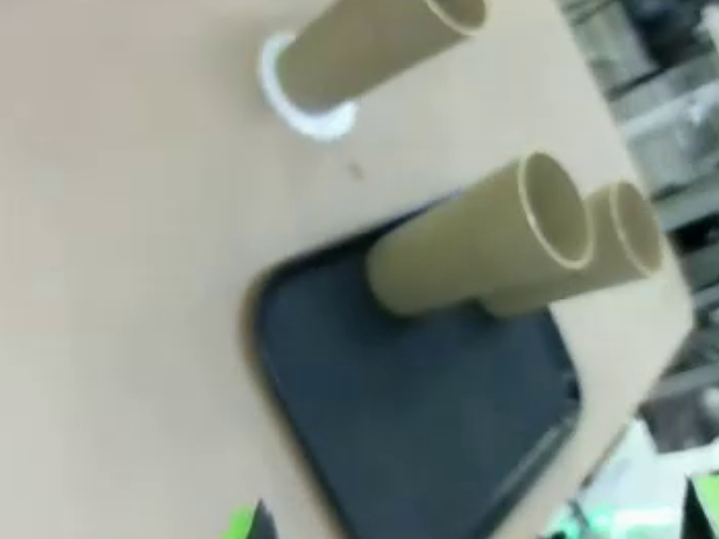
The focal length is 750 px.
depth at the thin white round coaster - 60.7 cm
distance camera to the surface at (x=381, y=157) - 64.4 cm
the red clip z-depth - not in view
